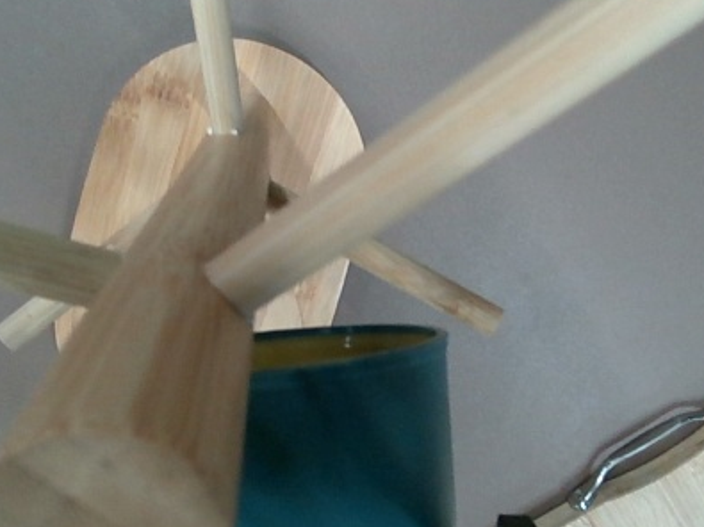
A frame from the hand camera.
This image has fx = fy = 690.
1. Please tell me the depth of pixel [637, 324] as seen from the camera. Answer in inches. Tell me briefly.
It's 15.4 inches away.
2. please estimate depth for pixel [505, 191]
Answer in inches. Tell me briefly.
It's roughly 14.1 inches from the lens.
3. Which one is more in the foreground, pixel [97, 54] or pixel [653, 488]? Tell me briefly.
It's pixel [97, 54].
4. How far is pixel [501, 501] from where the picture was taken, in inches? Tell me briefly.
About 16.7 inches.
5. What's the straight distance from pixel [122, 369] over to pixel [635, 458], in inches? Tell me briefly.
Best guess: 15.8 inches.
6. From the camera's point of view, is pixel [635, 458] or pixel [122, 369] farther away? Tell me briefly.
That would be pixel [635, 458].
